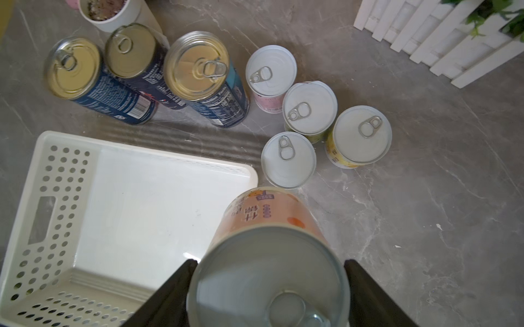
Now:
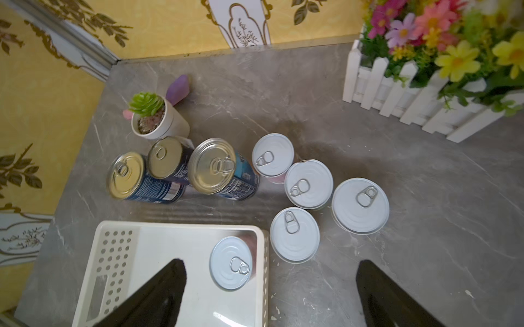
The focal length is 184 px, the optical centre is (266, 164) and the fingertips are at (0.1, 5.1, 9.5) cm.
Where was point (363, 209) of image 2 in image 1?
[364, 139]
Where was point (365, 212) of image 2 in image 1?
[365, 143]
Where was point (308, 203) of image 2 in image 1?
[306, 128]
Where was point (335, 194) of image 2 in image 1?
[337, 121]
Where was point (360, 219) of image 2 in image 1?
[359, 149]
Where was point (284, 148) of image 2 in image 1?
[285, 65]
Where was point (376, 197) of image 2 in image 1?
[379, 128]
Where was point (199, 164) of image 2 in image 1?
[180, 62]
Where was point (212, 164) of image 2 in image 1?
[197, 65]
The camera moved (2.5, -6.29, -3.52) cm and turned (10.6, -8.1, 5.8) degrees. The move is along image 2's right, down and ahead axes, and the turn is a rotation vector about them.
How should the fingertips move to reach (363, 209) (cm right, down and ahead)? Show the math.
Match in image 1: (364, 139)
Lens distortion: small, but non-square pixels can throw off triangulation
Estimated depth ≈ 26.6 cm
Right of the camera ≈ 13.9 cm
Down from the camera ≈ 6.1 cm
From the fingertips = (right, down, depth) − fingertips = (13.9, 6.1, 26.6) − (0.1, 5.1, 9.5) = (13.8, 1.0, 17.1) cm
Between the fingers? no
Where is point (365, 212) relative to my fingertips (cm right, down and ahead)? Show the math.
Match in image 1: (365, 143)
Lens distortion: small, but non-square pixels can throw off triangulation
Estimated depth ≈ 26.4 cm
Right of the camera ≈ 14.0 cm
Down from the camera ≈ 6.5 cm
From the fingertips = (right, down, depth) − fingertips = (14.0, 6.5, 26.4) − (0.1, 5.1, 9.5) = (13.9, 1.4, 16.9) cm
Between the fingers? no
